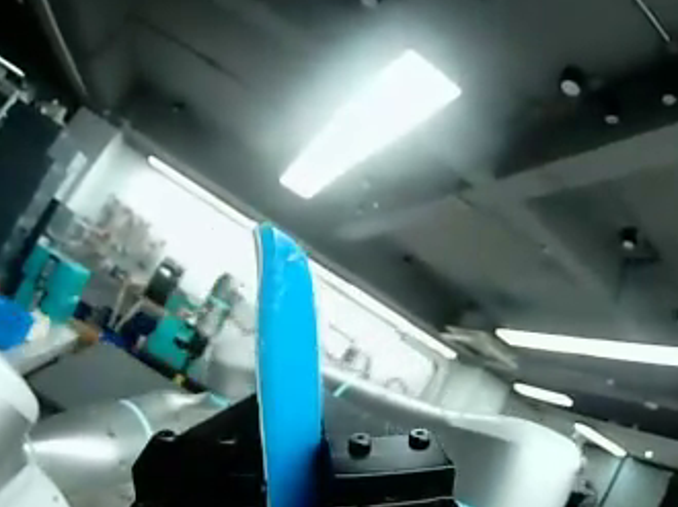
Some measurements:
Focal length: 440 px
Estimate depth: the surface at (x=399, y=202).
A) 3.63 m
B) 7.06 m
A
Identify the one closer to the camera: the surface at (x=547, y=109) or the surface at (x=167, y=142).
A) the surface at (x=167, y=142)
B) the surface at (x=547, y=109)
B
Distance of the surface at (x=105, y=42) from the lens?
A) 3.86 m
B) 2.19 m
A
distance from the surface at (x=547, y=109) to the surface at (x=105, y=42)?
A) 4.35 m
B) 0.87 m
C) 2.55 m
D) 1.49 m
A
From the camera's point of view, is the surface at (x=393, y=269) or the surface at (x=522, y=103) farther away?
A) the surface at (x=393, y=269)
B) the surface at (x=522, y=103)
A
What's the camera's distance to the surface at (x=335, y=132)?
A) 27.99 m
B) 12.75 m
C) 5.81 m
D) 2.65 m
D
